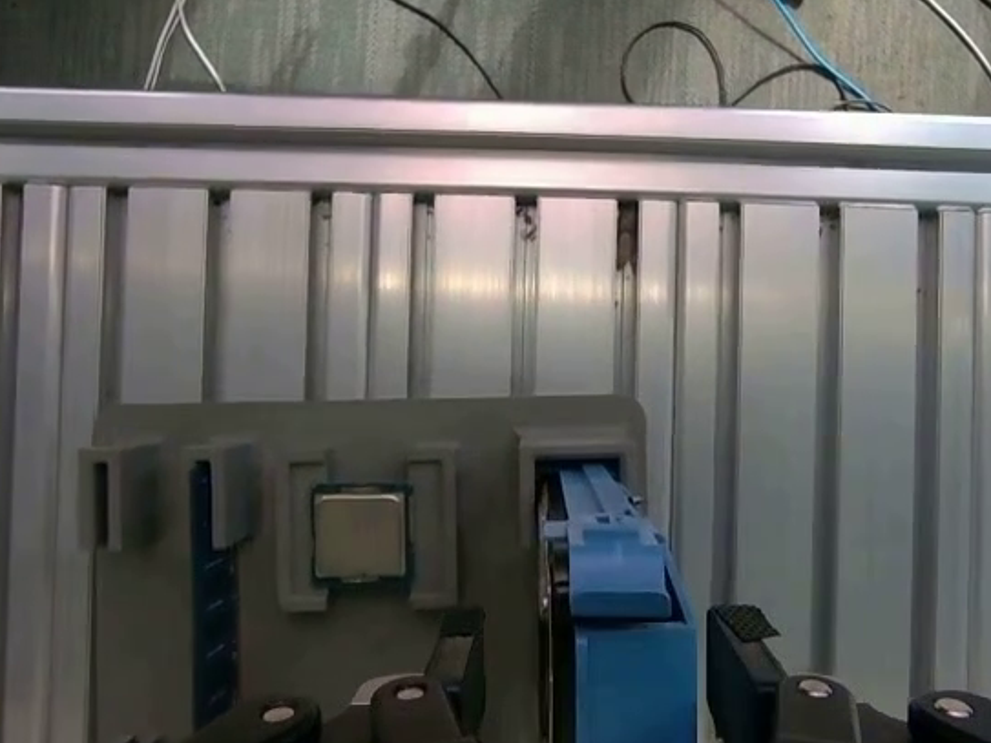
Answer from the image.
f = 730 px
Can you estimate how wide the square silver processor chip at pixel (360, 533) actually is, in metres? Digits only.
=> 0.033
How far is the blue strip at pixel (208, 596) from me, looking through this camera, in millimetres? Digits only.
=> 251
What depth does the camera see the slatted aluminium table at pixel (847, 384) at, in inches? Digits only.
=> 11.2
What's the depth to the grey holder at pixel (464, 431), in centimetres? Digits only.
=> 27.0
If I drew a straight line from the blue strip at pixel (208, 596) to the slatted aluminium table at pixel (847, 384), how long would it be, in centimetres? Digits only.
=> 25.0
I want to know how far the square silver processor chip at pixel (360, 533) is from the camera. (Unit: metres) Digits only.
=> 0.258
